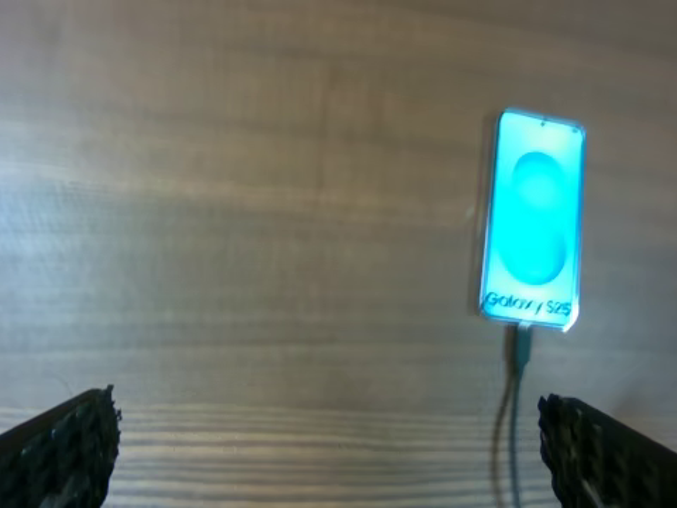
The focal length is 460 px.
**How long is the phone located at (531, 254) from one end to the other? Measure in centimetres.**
14.7 cm

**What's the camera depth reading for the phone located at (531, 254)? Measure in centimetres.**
31.5 cm

